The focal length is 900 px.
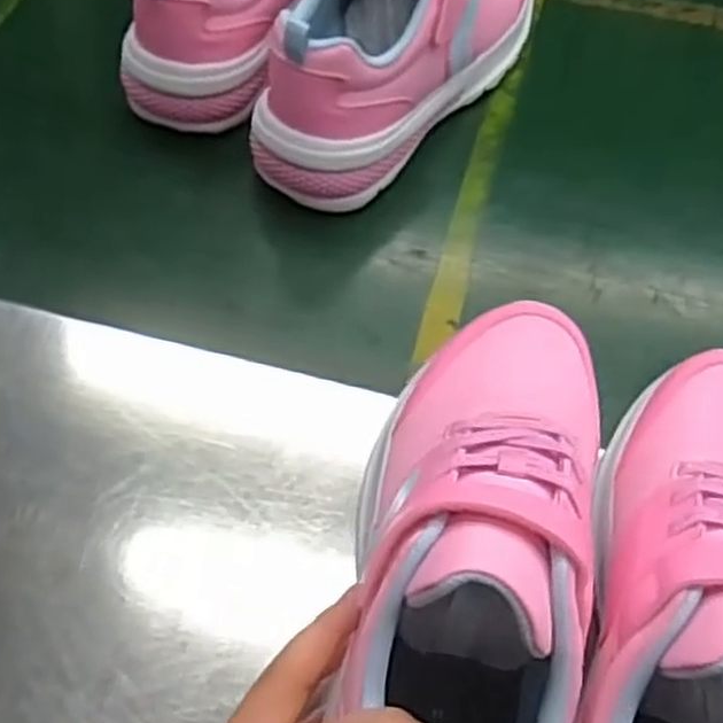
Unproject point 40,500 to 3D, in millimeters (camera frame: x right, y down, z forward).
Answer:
(-149, 65, 418)

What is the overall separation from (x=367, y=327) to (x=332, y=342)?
2.3 centimetres

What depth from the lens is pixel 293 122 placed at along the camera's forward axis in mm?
503

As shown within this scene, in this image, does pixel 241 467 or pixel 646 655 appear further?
pixel 241 467

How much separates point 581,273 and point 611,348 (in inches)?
1.97

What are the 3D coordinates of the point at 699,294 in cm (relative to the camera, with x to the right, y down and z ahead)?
(19.7, -3.9, 52.6)

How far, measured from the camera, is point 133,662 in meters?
0.383

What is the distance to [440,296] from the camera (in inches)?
20.41

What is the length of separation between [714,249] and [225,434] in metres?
0.314

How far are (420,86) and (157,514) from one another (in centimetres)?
28.9

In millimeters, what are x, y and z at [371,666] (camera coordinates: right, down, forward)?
(3, 104, 304)

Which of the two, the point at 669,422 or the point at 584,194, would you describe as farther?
the point at 584,194

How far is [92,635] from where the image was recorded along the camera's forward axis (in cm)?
38.8

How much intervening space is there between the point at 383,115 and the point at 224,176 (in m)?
0.109

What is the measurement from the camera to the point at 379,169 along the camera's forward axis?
1.771 ft

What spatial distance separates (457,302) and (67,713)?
29.3cm

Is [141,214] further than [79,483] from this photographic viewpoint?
Yes

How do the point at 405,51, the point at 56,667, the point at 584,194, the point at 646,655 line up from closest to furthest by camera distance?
the point at 646,655
the point at 56,667
the point at 405,51
the point at 584,194

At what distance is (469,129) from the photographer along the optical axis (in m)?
0.589

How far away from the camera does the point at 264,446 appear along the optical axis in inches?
17.30

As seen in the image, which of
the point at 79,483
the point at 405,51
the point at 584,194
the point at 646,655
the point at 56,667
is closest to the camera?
the point at 646,655

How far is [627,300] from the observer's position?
526 mm

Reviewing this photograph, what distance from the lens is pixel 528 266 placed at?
0.534 m
